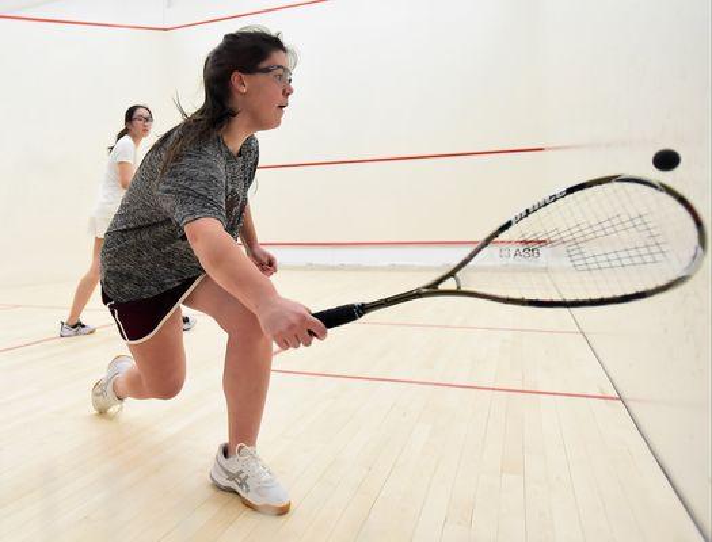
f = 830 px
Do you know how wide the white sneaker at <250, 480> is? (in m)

around 0.09 m

